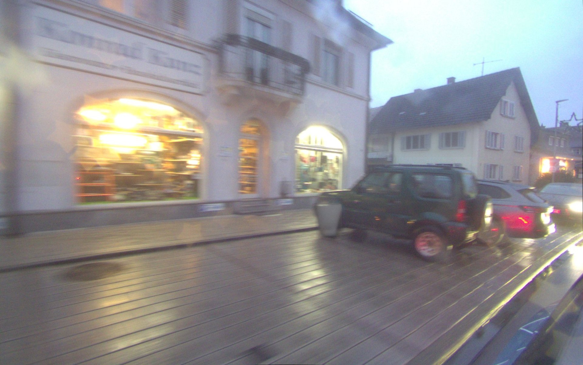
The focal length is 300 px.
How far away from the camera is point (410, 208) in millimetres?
5659

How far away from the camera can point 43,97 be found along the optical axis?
5.93 m

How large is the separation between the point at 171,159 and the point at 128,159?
2.08 m

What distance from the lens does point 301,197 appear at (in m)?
10.9

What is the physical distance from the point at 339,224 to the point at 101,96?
5899 millimetres

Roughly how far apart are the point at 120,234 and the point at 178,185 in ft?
8.76

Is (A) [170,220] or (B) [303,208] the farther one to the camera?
(B) [303,208]

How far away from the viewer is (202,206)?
8285mm

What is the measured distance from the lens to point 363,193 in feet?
21.1

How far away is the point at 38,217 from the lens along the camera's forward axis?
5888mm

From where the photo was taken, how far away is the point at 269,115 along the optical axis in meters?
9.82

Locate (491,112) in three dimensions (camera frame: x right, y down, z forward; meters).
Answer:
(14.86, -4.66, 22.02)

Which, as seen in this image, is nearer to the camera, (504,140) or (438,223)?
(438,223)

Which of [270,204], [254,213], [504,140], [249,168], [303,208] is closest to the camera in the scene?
[254,213]

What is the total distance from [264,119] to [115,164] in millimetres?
4464

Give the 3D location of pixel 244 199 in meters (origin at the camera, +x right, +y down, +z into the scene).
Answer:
(-1.41, 0.63, 9.93)

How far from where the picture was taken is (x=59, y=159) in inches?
243

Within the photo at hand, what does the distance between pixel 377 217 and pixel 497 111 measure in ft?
76.9

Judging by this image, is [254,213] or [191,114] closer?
[191,114]

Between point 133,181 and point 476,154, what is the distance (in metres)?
23.6

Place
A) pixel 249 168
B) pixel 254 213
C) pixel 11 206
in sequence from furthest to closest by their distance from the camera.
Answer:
pixel 249 168
pixel 254 213
pixel 11 206

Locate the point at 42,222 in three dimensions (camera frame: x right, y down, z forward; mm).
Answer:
(-4818, 816, 5913)

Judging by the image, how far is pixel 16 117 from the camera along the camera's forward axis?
223 inches
